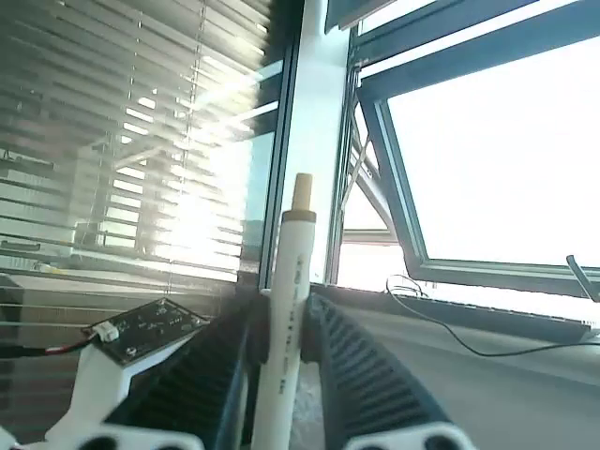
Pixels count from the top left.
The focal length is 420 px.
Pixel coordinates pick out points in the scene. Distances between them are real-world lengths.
Prompt: distance the spot at pixel x=174, y=58 and the spot at pixel x=341, y=307
Response: 50.3 centimeters

Prompt: Camera distance of the spot at pixel x=354, y=44?
Response: 95.9 centimeters

Prompt: How far away from the viewer does the spot at pixel x=174, y=58 sit?
Response: 72.3 centimeters

Prompt: How far back from the lens is the spot at pixel x=341, y=307?
Response: 59.3 centimeters

Prompt: the depth at the spot at pixel x=119, y=337?
Response: 17.1 centimeters

Prompt: What's the depth of the spot at pixel x=120, y=211 in this frame?
Response: 65.8 centimeters

